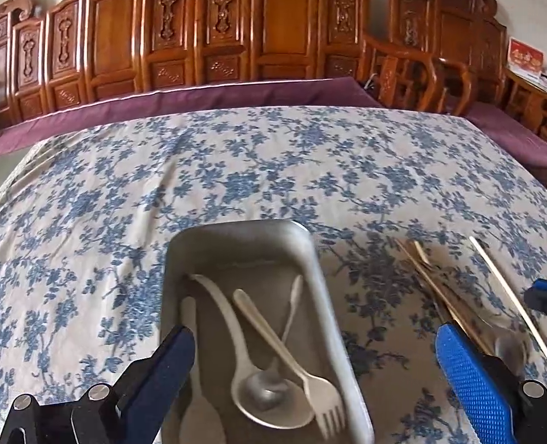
<question>Work out how far the point at <335, 76> is from the tray at pixel <333, 332>. (in m)</question>
<answer>1.221</answer>
<question>Work out how far the blue floral tablecloth at pixel <266, 169> is from the fork at pixel <317, 392>. (in m)</question>
<answer>0.317</answer>
<question>Work out how far the point at <527, 156> is from the metal ladle-like spoon at pixel <266, 397>. (in m)</question>
<answer>1.136</answer>
<question>Work out how far the point at <413, 426> is from the point at <149, 255>. (in m)</question>
<answer>0.295</answer>
<question>Work out how far the point at <90, 343> is from the point at <487, 317>. (in m)</question>
<answer>0.384</answer>
<question>the depth at the tray at pixel <333, 332> in m?</question>
<answer>0.203</answer>
<question>How far away from the viewer does the point at <90, 343> sit in m?</question>
<answer>0.233</answer>
<question>The point at <335, 76> is how far from the camera in m?</question>
<answer>1.190</answer>
